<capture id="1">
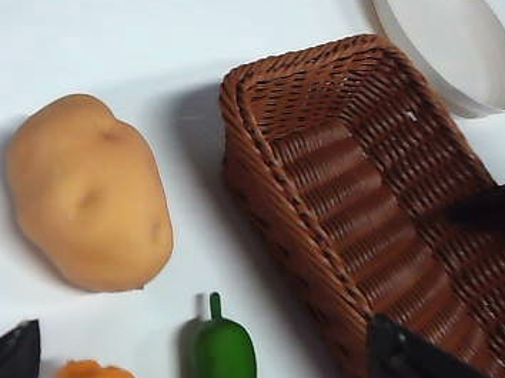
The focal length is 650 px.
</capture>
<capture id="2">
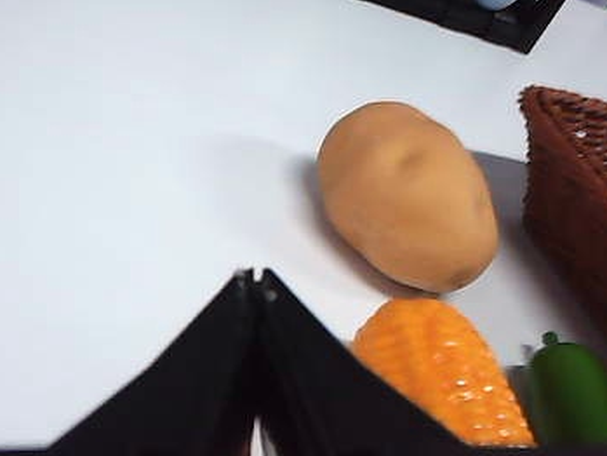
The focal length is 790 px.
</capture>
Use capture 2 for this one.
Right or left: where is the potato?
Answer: Right
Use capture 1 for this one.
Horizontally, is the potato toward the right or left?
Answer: Left
